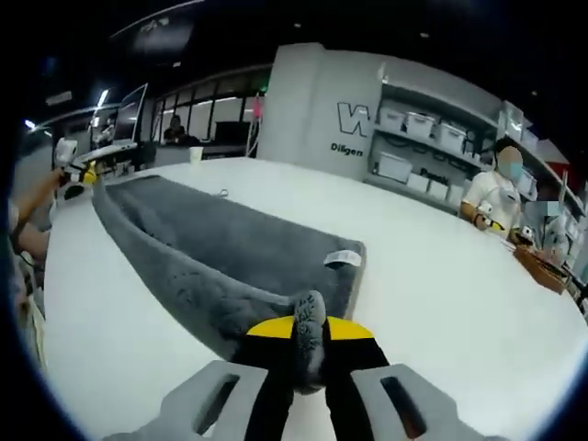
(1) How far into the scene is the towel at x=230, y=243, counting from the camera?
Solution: 25.6 cm
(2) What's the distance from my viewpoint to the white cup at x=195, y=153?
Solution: 81.0 cm
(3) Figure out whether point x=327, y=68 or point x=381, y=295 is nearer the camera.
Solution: point x=381, y=295
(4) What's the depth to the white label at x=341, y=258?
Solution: 25.4 cm
